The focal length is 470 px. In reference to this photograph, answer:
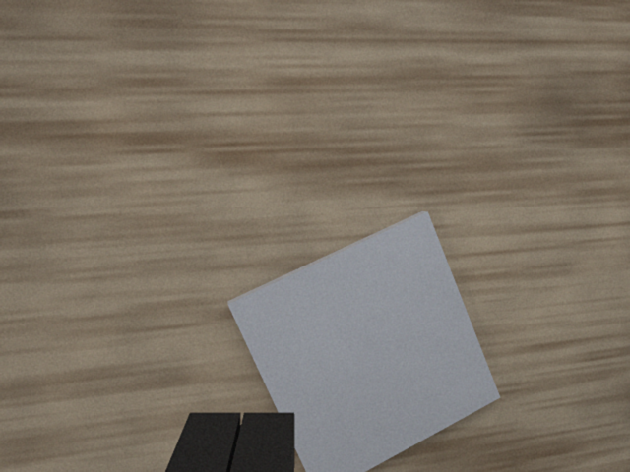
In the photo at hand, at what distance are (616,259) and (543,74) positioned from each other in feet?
0.333

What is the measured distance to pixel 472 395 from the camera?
22.3 centimetres

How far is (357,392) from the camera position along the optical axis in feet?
0.695

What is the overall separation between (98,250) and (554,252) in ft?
0.696

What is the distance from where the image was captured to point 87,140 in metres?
0.190

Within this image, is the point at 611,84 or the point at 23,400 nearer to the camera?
the point at 23,400

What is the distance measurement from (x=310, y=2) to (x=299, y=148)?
6.3cm

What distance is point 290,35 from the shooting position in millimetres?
203

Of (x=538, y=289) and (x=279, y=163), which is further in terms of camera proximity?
(x=538, y=289)

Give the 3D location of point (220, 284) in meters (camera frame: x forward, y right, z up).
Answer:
(0.204, -0.041, -0.021)

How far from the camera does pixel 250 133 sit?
0.664 ft

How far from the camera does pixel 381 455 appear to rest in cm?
21.6

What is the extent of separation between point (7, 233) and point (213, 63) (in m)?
0.107

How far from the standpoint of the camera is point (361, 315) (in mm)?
210

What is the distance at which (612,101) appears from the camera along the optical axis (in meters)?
0.236

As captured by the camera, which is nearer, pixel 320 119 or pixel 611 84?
pixel 320 119

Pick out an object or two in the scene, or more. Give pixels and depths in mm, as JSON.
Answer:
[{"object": "tile", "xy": [367, 348], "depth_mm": 212}]

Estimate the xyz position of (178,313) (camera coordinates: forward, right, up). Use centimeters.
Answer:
(20.1, -5.8, -3.3)
